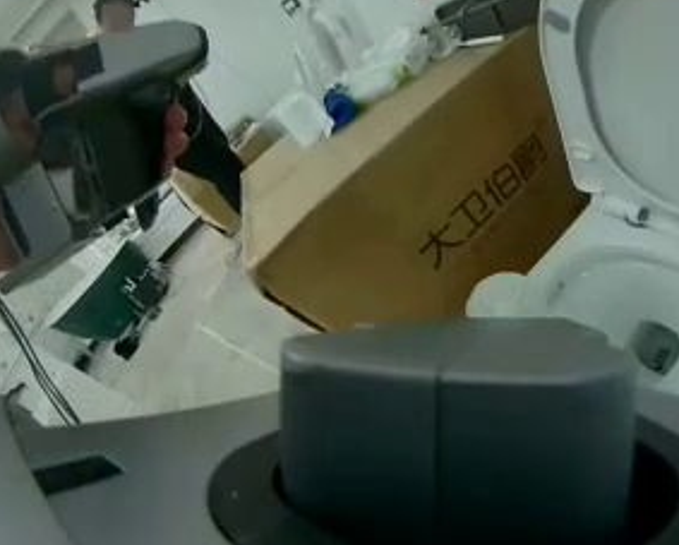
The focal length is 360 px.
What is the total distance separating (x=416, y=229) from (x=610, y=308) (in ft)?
1.219

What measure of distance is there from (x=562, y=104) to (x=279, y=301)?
540 mm

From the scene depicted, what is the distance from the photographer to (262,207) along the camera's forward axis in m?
0.764

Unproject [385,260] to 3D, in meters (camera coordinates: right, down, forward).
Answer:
(0.079, -0.020, 0.657)

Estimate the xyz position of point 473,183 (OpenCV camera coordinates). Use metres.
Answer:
(0.242, -0.163, 0.627)

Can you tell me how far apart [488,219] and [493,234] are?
38 millimetres

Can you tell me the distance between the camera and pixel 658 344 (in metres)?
0.487

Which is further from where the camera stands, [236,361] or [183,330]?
[183,330]

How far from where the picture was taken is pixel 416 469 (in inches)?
2.40

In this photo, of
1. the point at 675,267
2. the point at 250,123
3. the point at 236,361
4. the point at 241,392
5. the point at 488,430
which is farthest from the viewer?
the point at 250,123

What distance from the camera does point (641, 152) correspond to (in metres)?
0.309

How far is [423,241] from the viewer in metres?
0.658

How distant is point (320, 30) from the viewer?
46.34 inches

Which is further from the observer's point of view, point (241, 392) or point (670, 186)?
point (241, 392)

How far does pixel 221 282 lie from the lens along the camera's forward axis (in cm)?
248.2

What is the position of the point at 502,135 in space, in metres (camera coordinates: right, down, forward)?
(0.291, -0.252, 0.589)

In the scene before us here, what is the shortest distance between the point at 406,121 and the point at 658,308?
1.741 ft

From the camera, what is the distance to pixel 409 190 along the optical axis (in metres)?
0.604

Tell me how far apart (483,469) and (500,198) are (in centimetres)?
68.7

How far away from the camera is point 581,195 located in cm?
70.8

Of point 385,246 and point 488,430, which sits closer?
point 488,430

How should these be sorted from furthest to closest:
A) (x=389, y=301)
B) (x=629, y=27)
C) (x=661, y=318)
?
(x=389, y=301), (x=661, y=318), (x=629, y=27)

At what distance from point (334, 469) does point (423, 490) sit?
0.016 m
